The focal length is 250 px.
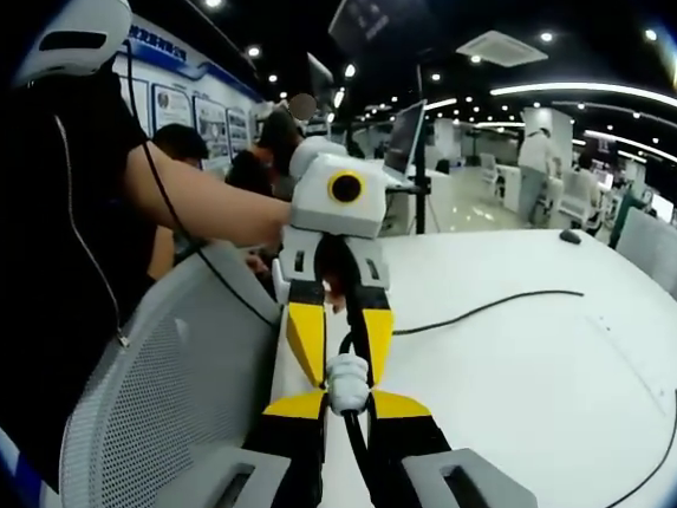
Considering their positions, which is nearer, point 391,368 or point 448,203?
point 391,368

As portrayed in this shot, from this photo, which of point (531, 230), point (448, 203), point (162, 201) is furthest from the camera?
point (448, 203)

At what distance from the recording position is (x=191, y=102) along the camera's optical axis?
1.924 meters

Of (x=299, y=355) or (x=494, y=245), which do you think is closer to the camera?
(x=299, y=355)

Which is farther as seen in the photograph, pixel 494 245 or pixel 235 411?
pixel 494 245

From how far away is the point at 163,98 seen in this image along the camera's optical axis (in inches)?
58.81

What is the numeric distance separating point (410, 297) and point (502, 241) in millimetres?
443

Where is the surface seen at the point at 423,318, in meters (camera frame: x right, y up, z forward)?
(0.139, -0.104, 0.382)

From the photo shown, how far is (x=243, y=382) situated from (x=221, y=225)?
0.197 metres

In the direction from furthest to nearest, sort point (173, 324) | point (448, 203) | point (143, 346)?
point (448, 203)
point (173, 324)
point (143, 346)

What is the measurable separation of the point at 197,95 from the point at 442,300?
2951 millimetres

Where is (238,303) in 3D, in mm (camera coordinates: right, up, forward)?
(-145, -69, 336)

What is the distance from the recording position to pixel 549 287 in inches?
16.00

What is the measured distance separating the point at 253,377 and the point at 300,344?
0.215m

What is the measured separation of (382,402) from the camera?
0.086 metres

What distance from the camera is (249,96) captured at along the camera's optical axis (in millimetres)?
3264

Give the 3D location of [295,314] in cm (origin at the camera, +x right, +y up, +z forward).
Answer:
(-2.5, -3.5, 14.0)

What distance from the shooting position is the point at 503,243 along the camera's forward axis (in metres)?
0.630

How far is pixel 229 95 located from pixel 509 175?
452.1 centimetres

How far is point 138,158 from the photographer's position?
23.7cm

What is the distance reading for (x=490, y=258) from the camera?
0.556 m

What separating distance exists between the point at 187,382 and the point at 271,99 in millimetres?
4908

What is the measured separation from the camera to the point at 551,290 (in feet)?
1.308
